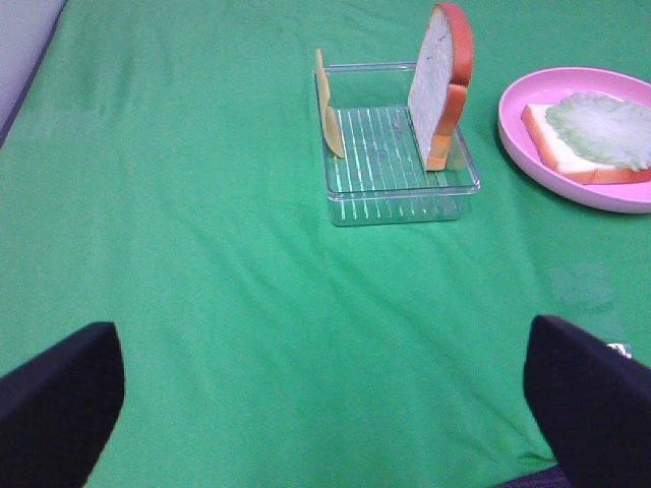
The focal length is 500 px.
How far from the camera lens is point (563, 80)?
0.58m

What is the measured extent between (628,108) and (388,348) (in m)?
0.37

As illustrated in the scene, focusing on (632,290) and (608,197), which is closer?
(632,290)

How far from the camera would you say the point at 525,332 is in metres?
0.40

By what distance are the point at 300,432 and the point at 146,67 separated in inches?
18.56

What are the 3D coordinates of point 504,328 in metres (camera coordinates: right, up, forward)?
(0.142, -0.084, 0.397)

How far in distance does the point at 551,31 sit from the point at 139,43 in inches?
21.42

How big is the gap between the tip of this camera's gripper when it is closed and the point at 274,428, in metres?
0.25

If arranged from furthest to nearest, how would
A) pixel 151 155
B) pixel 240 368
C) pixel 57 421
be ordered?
pixel 151 155, pixel 240 368, pixel 57 421

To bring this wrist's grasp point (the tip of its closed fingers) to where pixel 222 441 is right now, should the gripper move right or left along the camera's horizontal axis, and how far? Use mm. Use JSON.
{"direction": "left", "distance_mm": 68}

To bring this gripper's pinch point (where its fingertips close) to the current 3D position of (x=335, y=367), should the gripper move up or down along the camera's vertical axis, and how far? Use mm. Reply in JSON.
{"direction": "down", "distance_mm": 77}

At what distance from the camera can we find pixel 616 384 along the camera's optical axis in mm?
89

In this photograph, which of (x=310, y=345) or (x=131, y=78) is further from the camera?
(x=131, y=78)

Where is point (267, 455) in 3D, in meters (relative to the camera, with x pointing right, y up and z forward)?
(-0.038, -0.155, 0.335)

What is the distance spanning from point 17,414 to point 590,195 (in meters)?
0.48

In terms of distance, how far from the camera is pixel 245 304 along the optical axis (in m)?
0.41

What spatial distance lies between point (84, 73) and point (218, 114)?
0.594 feet

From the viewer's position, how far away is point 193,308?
0.40 meters

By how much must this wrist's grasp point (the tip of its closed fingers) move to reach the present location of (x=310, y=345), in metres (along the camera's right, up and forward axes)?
(-0.010, -0.063, 0.265)

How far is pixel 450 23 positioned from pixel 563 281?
0.24 meters

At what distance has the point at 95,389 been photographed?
4.19 inches

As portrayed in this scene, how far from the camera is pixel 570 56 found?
643 mm

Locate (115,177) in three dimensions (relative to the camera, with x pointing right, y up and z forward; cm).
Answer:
(-20.5, 4.3, 49.6)

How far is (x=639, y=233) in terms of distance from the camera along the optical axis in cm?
46.0

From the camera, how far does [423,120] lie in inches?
19.86

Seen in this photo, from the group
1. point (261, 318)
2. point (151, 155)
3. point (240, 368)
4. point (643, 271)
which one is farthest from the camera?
point (151, 155)

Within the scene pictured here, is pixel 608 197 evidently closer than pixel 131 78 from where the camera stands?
Yes
